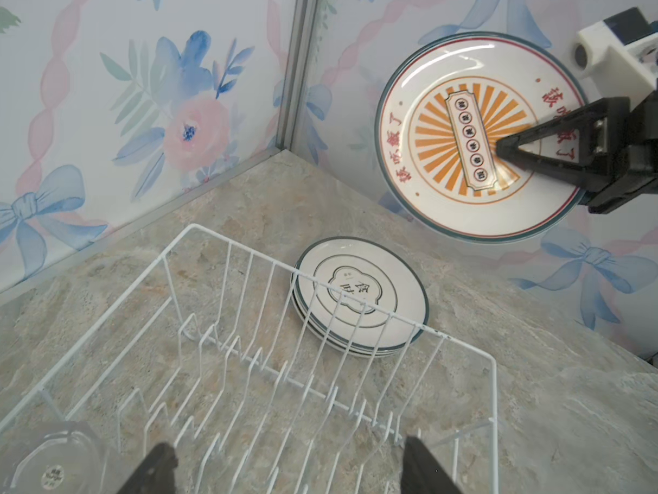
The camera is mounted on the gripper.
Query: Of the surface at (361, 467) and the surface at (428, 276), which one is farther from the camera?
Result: surface at (428, 276)
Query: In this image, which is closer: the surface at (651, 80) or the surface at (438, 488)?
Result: surface at (438, 488)
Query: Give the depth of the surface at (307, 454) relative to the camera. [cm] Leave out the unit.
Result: 36.3
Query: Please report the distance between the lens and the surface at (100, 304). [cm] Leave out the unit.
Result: 41.0
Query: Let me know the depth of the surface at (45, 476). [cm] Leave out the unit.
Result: 20.5
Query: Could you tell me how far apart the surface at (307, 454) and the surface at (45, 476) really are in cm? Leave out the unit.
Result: 22.8
